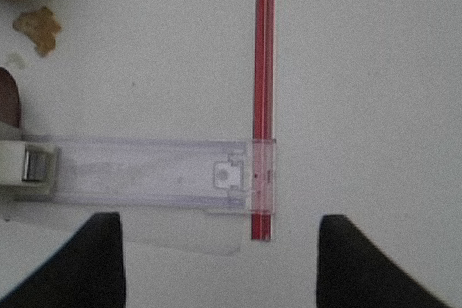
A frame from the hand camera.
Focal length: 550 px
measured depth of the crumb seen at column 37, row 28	30.1 centimeters
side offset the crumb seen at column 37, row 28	left by 9.8 centimeters
